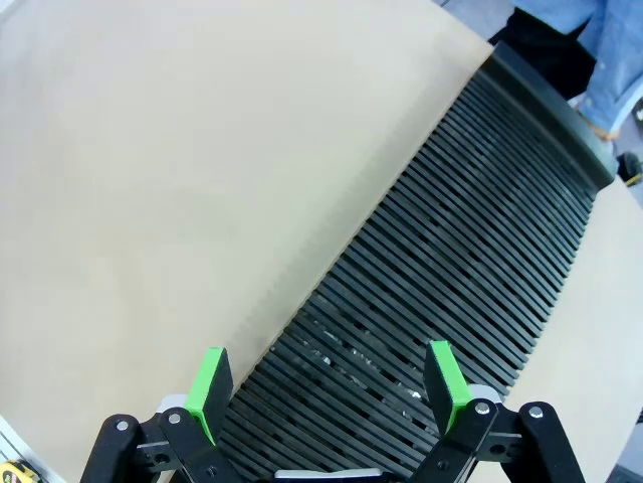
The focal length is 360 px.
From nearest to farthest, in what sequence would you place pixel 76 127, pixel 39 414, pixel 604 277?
pixel 39 414 < pixel 76 127 < pixel 604 277

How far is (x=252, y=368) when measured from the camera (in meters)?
0.244

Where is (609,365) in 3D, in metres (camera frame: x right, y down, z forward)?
(0.306, 0.123, 0.285)

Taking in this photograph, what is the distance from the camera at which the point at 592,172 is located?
0.283 metres

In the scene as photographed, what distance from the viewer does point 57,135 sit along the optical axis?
245 mm

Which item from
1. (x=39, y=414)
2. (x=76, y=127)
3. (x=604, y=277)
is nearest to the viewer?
(x=39, y=414)

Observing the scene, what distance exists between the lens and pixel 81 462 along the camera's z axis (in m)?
0.208

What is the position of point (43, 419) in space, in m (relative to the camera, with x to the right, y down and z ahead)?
(-0.227, 0.138, 0.208)

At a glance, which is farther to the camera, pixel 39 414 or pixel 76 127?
pixel 76 127

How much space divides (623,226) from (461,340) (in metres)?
0.268

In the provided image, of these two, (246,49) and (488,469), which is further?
(246,49)

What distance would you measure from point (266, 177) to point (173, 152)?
0.077 meters

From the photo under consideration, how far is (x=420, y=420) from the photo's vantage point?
23.3 centimetres

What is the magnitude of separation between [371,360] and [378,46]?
27.6 cm

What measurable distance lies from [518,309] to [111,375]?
319 millimetres

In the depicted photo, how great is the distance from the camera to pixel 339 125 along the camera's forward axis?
0.926 feet

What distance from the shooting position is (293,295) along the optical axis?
0.255 meters

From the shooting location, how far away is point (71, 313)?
22.8 centimetres

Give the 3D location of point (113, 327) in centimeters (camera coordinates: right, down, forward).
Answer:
(-15.4, 5.7, 23.2)

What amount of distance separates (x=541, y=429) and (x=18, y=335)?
0.339 meters

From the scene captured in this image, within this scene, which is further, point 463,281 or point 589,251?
point 589,251

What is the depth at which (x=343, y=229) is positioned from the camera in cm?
26.8

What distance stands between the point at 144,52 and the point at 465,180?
0.992ft
